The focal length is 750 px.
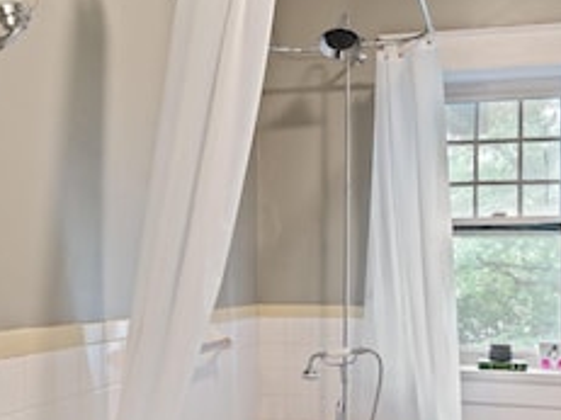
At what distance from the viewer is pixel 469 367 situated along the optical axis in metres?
3.05

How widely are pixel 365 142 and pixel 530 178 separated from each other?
0.69 meters

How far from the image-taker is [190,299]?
1.58 metres

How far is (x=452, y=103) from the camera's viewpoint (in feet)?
10.7

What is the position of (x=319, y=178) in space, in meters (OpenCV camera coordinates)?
(0.16, -0.13, 3.19)

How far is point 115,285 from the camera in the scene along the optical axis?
197 centimetres

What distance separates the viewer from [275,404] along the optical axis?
315 centimetres

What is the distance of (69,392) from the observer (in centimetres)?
169

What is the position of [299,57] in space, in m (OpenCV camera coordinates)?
(0.07, -0.64, 3.23)

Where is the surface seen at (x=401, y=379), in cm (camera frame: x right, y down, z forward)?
(47, 66, 288)

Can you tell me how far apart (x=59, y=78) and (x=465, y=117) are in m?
1.97

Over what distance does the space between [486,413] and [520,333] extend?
0.38m

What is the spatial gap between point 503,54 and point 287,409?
1681 millimetres

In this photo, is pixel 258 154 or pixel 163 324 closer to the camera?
pixel 163 324

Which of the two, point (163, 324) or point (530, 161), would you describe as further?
point (530, 161)

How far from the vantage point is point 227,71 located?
163 centimetres

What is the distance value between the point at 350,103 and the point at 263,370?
3.89 ft

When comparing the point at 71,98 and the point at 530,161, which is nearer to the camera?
the point at 71,98

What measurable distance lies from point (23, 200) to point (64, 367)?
40cm

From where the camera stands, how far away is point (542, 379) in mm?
2898

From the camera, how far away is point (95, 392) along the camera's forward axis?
1.80 m
